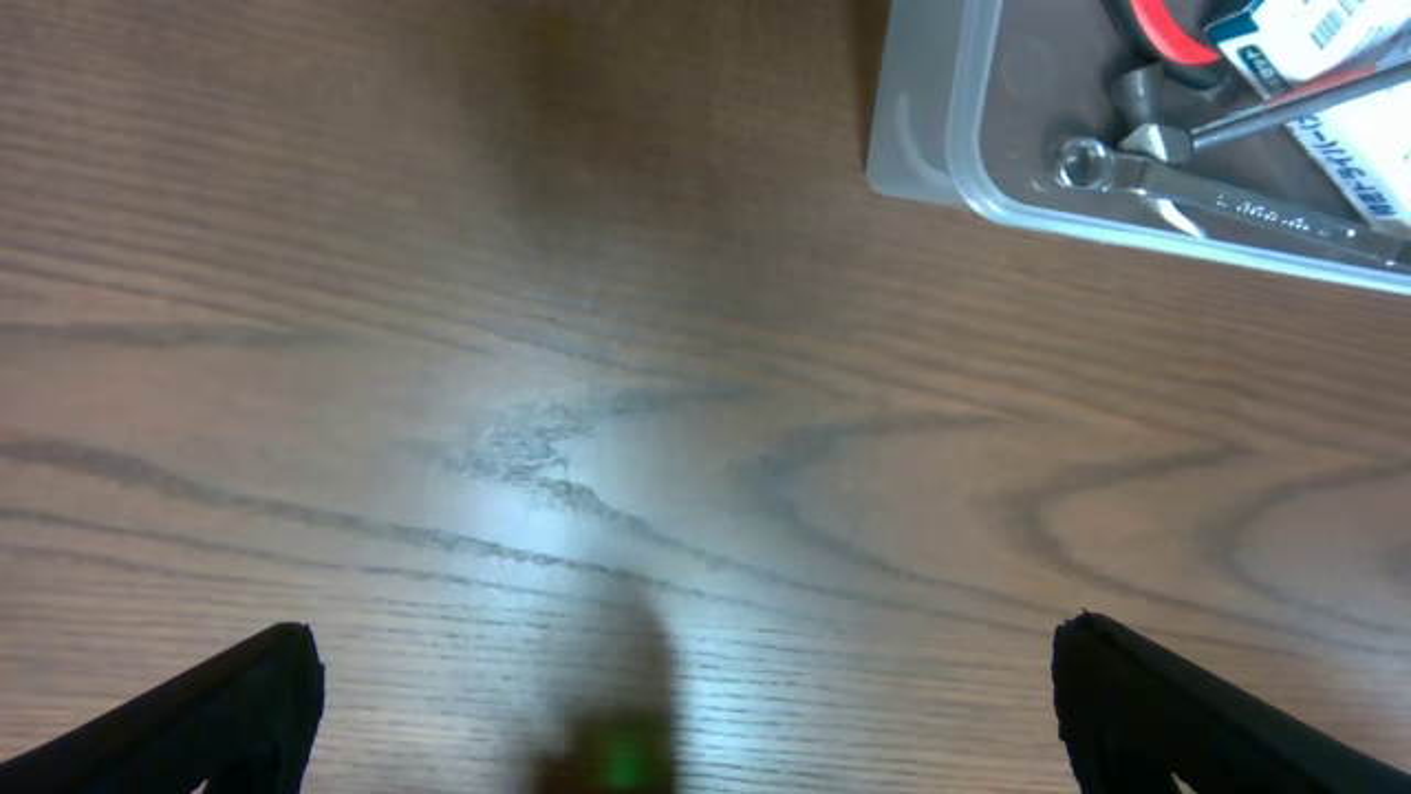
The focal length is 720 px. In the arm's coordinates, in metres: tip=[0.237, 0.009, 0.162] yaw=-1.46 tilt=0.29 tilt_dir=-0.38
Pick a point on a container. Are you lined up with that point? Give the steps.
Container: pixel (986, 56)
Spot straight below the gripper: (641, 395)
Gap right in the image: about 0.073 m
Gap up in the image: about 0.097 m
Image right, in the arm's axes = (cos(yaw), sin(yaw)) = (cos(-1.46), sin(-1.46)) = (0.111, -0.994)
Image up, in the arm's axes = (-sin(yaw), cos(yaw)) = (0.994, 0.111)
Move = gap right * image right + gap up * image up = 0.073 * (0.111, -0.994) + 0.097 * (0.994, 0.111) = (0.105, -0.062) m
Goal = tip + move = (0.237, 0.009) + (0.105, -0.062) = (0.342, -0.053) m
Distance to move = sqrt(0.105^2 + (-0.062)^2) = 0.122 m
Lined up (within 0.02 m)? 0.122 >= 0.02, so no
